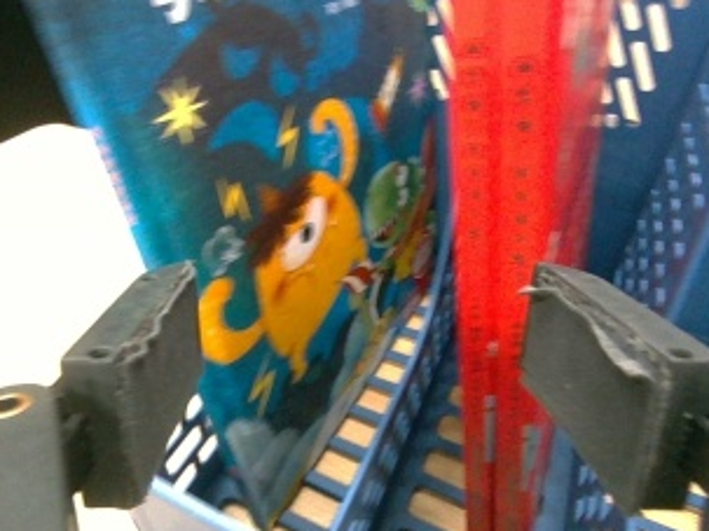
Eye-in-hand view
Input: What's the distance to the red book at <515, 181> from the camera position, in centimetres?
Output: 12.1
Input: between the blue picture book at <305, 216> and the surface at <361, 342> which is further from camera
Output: surface at <361, 342>
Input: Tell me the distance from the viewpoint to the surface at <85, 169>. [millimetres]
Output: 507
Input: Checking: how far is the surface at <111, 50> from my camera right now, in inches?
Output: 4.7
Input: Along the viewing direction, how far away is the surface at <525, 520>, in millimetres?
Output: 200
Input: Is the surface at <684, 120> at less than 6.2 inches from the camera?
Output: No.
